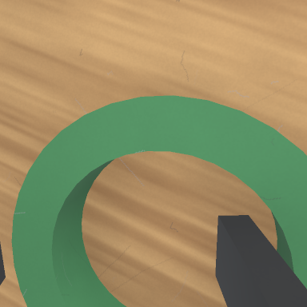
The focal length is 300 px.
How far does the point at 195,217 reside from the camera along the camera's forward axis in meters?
0.11

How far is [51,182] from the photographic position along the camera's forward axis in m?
0.10

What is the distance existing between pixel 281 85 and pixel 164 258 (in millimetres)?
76

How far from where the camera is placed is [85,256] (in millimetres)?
124

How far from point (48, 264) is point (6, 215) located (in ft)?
0.14

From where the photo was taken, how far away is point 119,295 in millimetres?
125

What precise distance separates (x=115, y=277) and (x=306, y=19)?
117 mm

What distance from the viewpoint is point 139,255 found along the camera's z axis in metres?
0.12

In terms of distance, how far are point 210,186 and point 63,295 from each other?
0.07m

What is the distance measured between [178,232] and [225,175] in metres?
0.03

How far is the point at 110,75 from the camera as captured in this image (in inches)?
4.38

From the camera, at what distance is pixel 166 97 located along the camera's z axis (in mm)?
85

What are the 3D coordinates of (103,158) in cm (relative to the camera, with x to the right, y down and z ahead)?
(-1.6, 0.2, 9.1)

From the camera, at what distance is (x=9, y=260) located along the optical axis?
13.4 cm

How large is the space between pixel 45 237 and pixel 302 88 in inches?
3.90

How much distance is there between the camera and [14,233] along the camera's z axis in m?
0.10

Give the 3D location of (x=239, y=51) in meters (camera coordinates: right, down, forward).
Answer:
(0.029, -0.034, 0.101)

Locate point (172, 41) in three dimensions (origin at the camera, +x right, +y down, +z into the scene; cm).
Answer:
(0.7, -3.9, 10.5)
